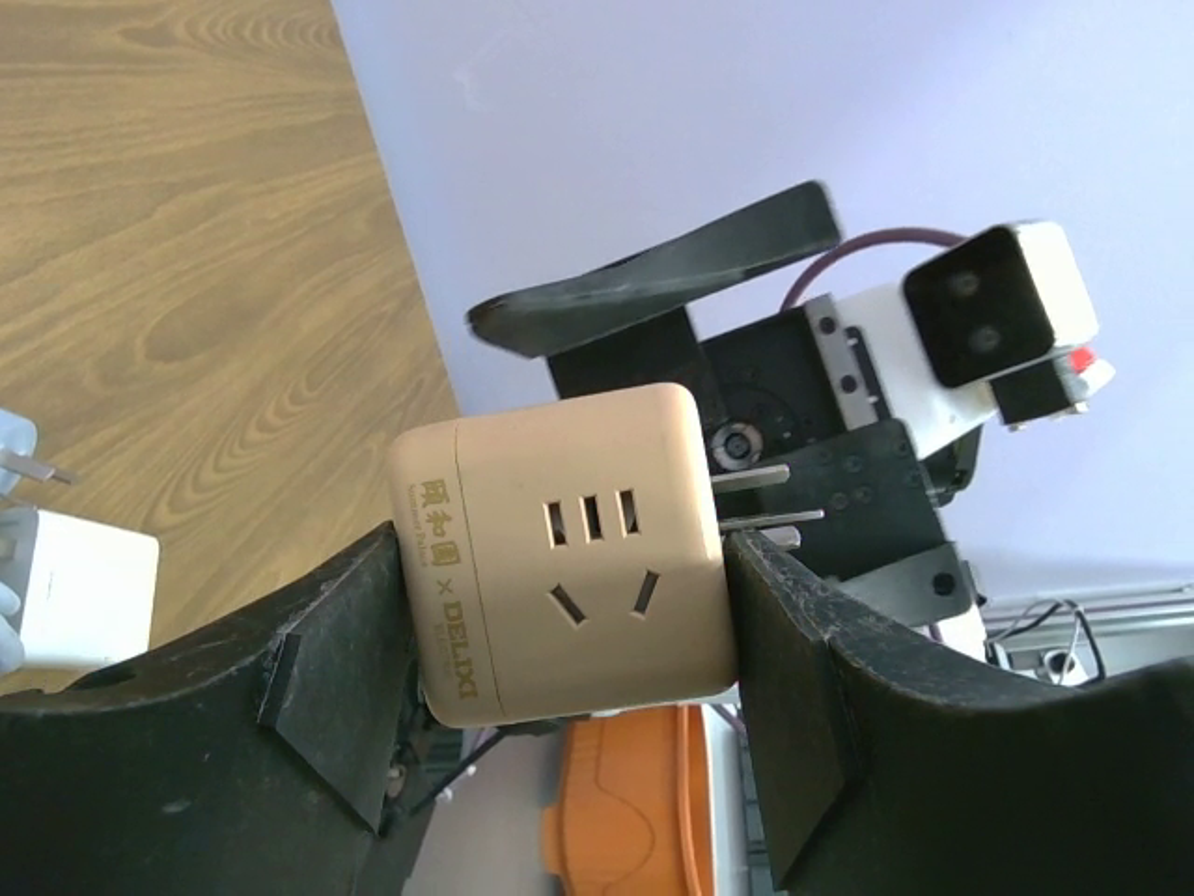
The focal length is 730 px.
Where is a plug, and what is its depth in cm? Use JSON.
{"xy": [556, 523], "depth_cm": 12.7}
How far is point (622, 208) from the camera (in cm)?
69.2
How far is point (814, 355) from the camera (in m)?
0.24
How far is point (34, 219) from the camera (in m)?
0.30
